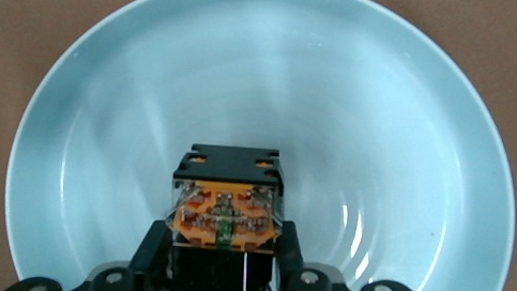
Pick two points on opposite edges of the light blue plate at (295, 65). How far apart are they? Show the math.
Physical size ≈ 17.2 cm
Opposite edges: (25, 114), (509, 171)
Apparent size = √((509 - 25)² + (171 - 114)²) = 487 px
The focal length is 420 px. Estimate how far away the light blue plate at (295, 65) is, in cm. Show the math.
Distance = focal length × physical size / apparent size = 420 × 17.2 / 487 = 14.8 cm
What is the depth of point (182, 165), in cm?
14.2
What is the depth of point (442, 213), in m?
0.16
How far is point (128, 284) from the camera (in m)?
0.11
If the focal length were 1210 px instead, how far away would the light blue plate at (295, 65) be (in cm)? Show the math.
Distance = focal length × physical size / apparent size = 1210 × 17.2 / 487 = 42.7 cm
